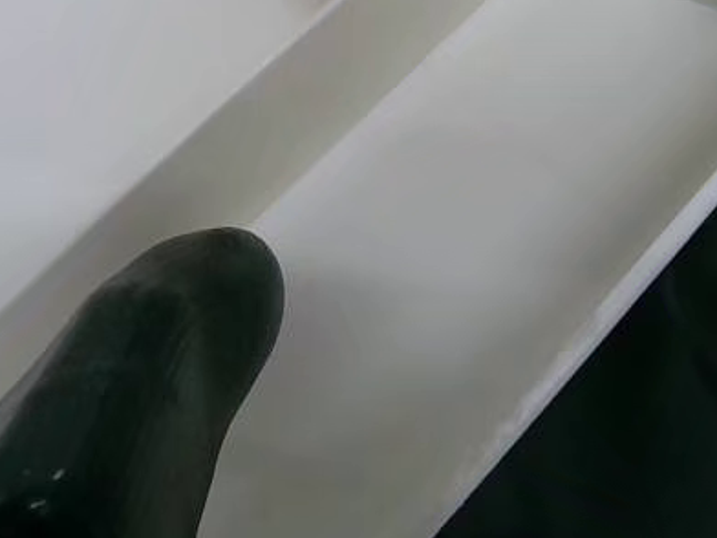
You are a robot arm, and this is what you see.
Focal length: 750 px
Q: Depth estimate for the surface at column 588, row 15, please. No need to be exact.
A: about 14 cm
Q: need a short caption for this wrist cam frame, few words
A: Dark finger over a white surface
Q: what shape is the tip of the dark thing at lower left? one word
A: Rounded
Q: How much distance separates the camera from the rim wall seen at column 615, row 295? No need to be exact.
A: about 9 cm
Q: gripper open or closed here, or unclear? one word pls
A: Unclear
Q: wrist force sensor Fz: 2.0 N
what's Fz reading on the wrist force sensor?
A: The wrist force sensor reads 2.0 N on Fz.
